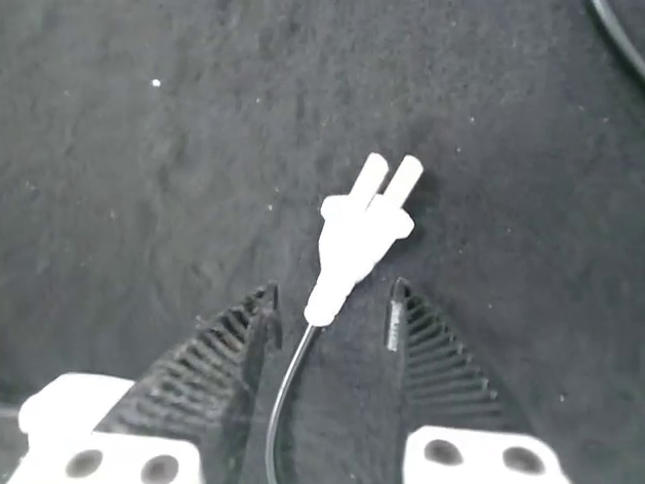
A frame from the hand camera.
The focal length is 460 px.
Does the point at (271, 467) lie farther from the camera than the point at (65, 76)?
Yep.
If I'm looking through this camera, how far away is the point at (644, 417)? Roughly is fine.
133 millimetres.
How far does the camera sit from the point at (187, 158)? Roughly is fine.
129 millimetres.
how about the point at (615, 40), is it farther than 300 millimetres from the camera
Nope.
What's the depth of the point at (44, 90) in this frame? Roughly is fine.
128 millimetres.
